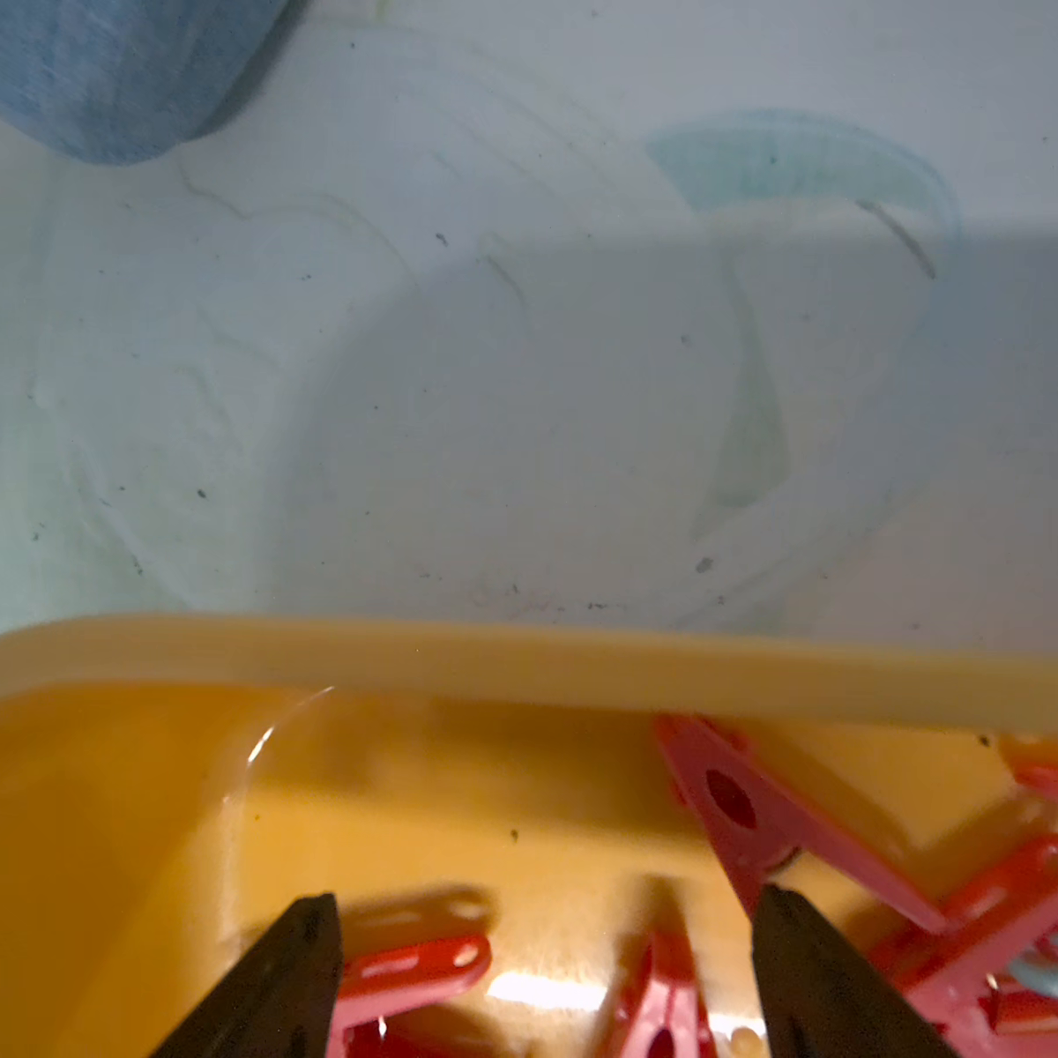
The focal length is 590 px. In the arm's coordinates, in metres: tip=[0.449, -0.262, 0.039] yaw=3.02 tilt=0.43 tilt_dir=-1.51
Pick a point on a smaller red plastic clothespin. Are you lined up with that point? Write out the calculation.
Smaller red plastic clothespin: pixel (660, 1004)
Spot straight below the gripper: (555, 834)
Offset right in the image ≈ 0.019 m
Offset up in the image ≈ -0.027 m
Image right, in the arm's axes = (cos(yaw), sin(yaw)) = (cos(3.02), sin(3.02)) = (-0.993, 0.121)
Image up, in the arm's axes = (-sin(yaw), cos(yaw)) = (-0.121, -0.993)
Move = offset right × image right + offset up × image up = 0.019 × (-0.993, 0.121) + (-0.027) × (-0.121, -0.993) = (-0.016, 0.029) m
Target = tip + move = (0.449, -0.262) + (-0.016, 0.029) = (0.433, -0.233) m
Distance to move = √((-0.016)² + 0.029²) = 0.033 m
Lined up (within 0.02 m)? 0.033 ≥ 0.02, so no
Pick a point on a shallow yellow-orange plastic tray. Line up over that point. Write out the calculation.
Shallow yellow-orange plastic tray: pixel (366, 733)
Spot straight below the gripper: (555, 834)
Offset right in the image ≈ -0.038 m
Offset up in the image ≈ 0.017 m
Image right, in the arm's axes = (cos(yaw), sin(yaw)) = (cos(3.02), sin(3.02)) = (-0.993, 0.121)
Image up, in the arm's axes = (-sin(yaw), cos(yaw)) = (-0.121, -0.993)
Move = offset right × image right + offset up × image up = -0.038 × (-0.993, 0.121) + 0.017 × (-0.121, -0.993) = (0.036, -0.021) m
Target = tip + move = (0.449, -0.262) + (0.036, -0.021) = (0.485, -0.283) m
Distance to move = √(0.036² + (-0.021)²) = 0.042 m
Lined up before the move (within 0.02 m)? 0.042 ≥ 0.02, so no
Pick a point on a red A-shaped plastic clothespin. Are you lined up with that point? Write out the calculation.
Red A-shaped plastic clothespin: pixel (1018, 897)
Spot straight below the gripper: (555, 834)
Offset right in the image ≈ 0.080 m
Offset up in the image ≈ -0.003 m
Image right, in the arm's axes = (cos(yaw), sin(yaw)) = (cos(3.02), sin(3.02)) = (-0.993, 0.121)
Image up, in the arm's axes = (-sin(yaw), cos(yaw)) = (-0.121, -0.993)
Move = offset right × image right + offset up × image up = 0.080 × (-0.993, 0.121) + (-0.003) × (-0.121, -0.993) = (-0.079, 0.013) m
Target = tip + move = (0.449, -0.262) + (-0.079, 0.013) = (0.370, -0.249) m
Distance to move = √((-0.079)² + 0.013²) = 0.080 m
Lined up (within 0.02 m)? 0.080 ≥ 0.02, so no
